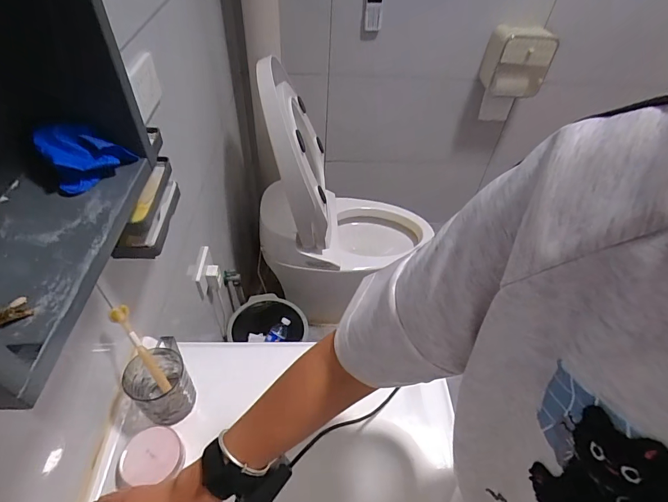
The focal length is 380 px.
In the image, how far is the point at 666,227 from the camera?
0.525 feet

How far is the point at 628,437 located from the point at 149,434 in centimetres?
55.0

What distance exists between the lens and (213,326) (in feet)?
5.437

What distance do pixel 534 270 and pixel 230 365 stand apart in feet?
1.837

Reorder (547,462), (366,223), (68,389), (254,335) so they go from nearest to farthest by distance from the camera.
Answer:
(547,462) → (68,389) → (254,335) → (366,223)

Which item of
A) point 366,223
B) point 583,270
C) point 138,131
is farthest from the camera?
point 366,223

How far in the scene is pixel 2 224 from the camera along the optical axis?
0.302m

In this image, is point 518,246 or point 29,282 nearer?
point 518,246

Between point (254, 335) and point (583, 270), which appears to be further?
point (254, 335)

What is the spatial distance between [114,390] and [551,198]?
63.3 cm

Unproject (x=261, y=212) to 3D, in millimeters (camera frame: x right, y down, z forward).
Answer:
(-254, -135, 1333)

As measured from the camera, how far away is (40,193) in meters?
0.331

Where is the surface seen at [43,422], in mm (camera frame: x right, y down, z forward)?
(-393, 232, 514)

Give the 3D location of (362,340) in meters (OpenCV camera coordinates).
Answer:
(0.024, 0.074, 0.314)

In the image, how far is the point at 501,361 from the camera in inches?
8.98

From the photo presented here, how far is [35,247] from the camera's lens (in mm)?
290

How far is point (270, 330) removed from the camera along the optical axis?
1437 millimetres

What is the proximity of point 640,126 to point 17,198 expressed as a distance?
0.441 metres

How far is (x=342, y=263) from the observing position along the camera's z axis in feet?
4.513

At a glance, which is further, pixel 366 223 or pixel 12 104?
pixel 366 223

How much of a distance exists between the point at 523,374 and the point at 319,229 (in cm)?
106.8

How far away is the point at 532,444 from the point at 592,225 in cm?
13.7

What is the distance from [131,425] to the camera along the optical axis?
55.3 cm
